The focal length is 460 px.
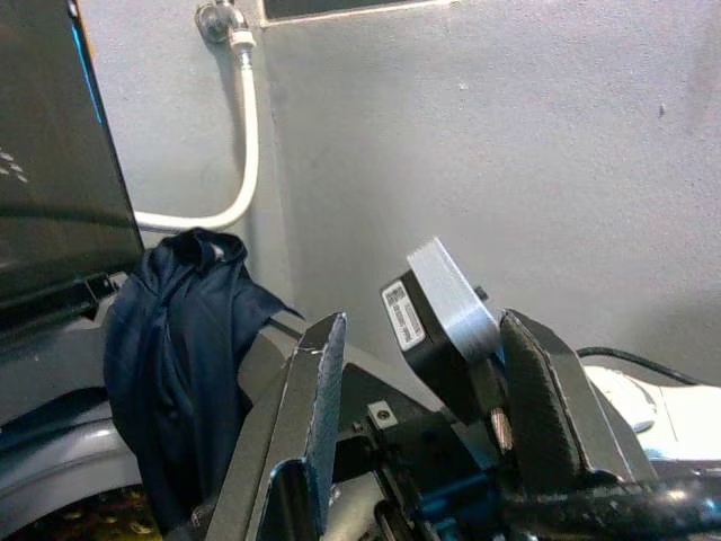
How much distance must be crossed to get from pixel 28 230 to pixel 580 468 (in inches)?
18.66

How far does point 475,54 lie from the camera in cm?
57.9

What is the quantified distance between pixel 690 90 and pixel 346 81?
0.443 metres

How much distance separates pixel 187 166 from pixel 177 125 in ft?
0.195

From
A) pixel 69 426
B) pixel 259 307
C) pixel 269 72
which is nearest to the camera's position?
pixel 259 307

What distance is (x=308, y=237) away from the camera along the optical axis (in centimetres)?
84.0

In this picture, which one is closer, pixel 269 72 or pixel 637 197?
pixel 637 197

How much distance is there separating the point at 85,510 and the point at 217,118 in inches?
21.91

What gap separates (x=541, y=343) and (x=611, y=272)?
1.778ft

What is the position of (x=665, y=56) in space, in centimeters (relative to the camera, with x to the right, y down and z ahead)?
(31.7, -21.4, 46.9)

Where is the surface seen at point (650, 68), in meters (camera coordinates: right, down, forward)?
(0.308, -0.206, 0.478)

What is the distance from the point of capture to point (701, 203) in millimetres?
487

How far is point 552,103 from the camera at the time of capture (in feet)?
1.782

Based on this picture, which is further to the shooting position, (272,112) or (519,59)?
(272,112)

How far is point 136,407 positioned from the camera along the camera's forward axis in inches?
16.74

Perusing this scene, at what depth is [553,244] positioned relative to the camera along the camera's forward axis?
0.587 m

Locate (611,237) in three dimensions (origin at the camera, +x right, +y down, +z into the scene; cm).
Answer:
(30.4, -3.3, 54.6)

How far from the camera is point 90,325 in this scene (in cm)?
42.9

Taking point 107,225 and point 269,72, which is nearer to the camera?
point 107,225

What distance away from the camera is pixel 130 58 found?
601 mm

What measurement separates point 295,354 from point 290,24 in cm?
76.4

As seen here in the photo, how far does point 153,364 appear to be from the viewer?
1.354 ft

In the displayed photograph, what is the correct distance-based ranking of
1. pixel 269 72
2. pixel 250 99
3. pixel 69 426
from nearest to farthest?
pixel 69 426 < pixel 250 99 < pixel 269 72
